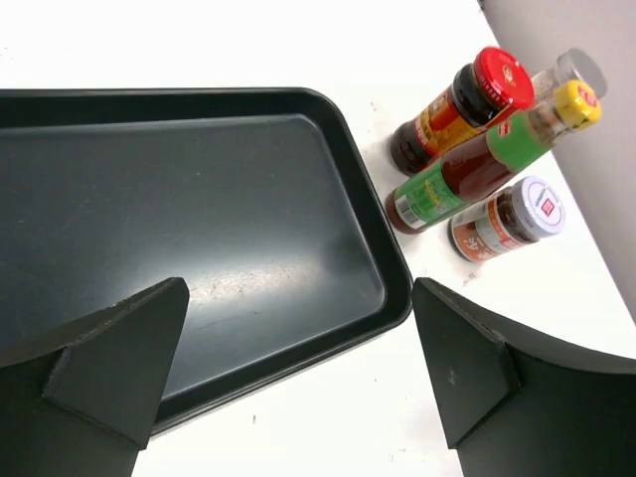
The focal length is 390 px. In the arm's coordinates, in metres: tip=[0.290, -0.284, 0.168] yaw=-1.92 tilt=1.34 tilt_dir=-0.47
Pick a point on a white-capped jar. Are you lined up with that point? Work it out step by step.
White-capped jar: at (524, 214)
Where the gripper would land, going straight down: (205, 348)
Error right in the image ≈ 0.254 m
Error up in the image ≈ 0.126 m
Image right, in the arm's axes = (cos(yaw), sin(yaw)) = (cos(-1.92), sin(-1.92)) = (-0.342, -0.940)
Image up, in the arm's axes = (-sin(yaw), cos(yaw)) = (0.940, -0.342)
Move = error right * image right + error up * image up = 0.254 * (-0.342, -0.940) + 0.126 * (0.940, -0.342) = (0.032, -0.282) m
Target = tip + move = (0.290, -0.284) + (0.032, -0.282) = (0.322, -0.566) m
Length of the move = sqrt(0.032^2 + (-0.282)^2) = 0.284 m
Lined up (within 0.02 m)? 0.284 >= 0.02, so no
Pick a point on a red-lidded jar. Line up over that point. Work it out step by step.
Red-lidded jar: at (491, 88)
Where the gripper would land, going straight down: (205, 348)
Error right in the image ≈ 0.180 m
Error up in the image ≈ 0.204 m
Image right, in the arm's axes = (cos(yaw), sin(yaw)) = (cos(-1.92), sin(-1.92)) = (-0.342, -0.940)
Image up, in the arm's axes = (-sin(yaw), cos(yaw)) = (0.940, -0.342)
Move = error right * image right + error up * image up = 0.180 * (-0.342, -0.940) + 0.204 * (0.940, -0.342) = (0.130, -0.239) m
Target = tip + move = (0.290, -0.284) + (0.130, -0.239) = (0.420, -0.523) m
Length of the move = sqrt(0.130^2 + (-0.239)^2) = 0.272 m
Lined up to begin with (within 0.02 m)? 0.272 >= 0.02, so no
